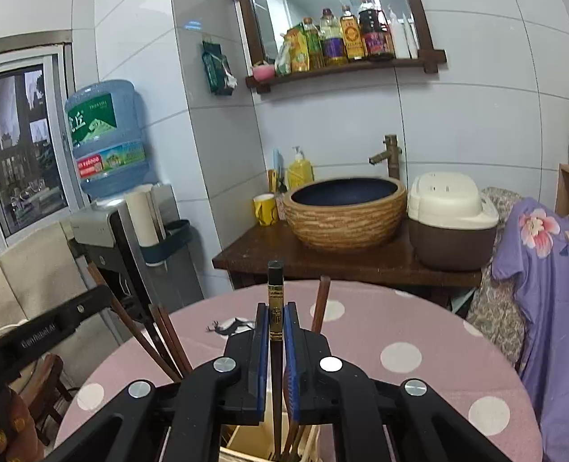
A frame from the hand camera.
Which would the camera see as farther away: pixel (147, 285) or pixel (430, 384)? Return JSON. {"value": "pixel (147, 285)"}
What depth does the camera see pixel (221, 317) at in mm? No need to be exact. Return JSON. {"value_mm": 576}
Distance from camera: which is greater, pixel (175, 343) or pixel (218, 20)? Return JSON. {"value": "pixel (218, 20)"}
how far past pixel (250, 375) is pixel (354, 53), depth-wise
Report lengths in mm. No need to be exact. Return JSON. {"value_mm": 705}
